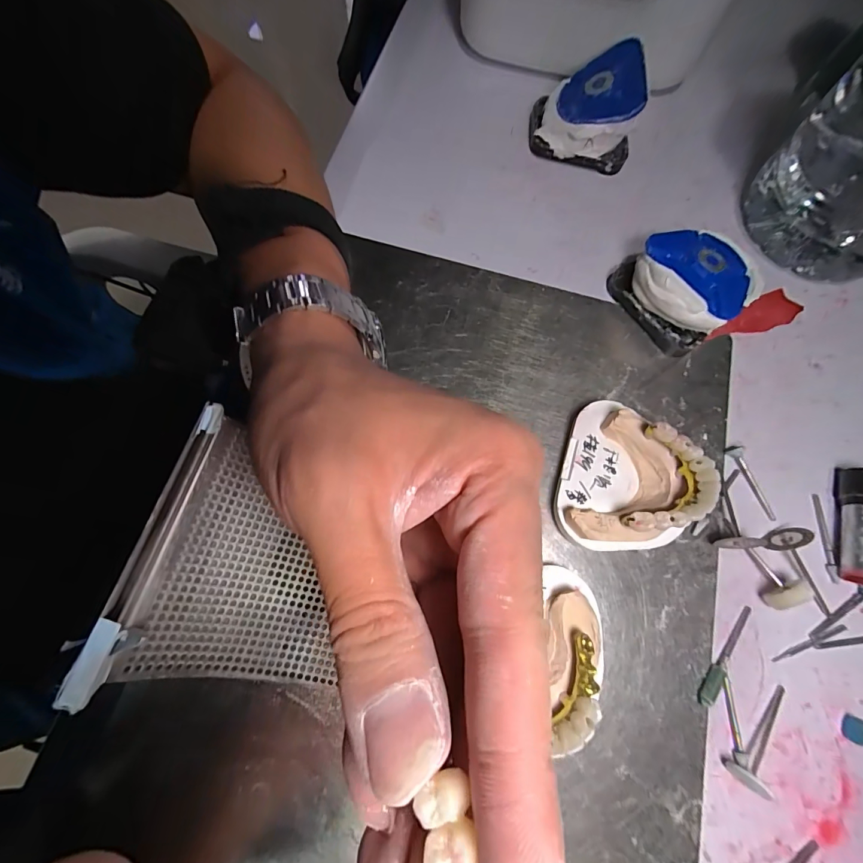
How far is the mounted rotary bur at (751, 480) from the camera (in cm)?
21.6
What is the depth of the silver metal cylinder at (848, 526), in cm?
20.3
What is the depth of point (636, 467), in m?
0.18
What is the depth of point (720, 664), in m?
0.19
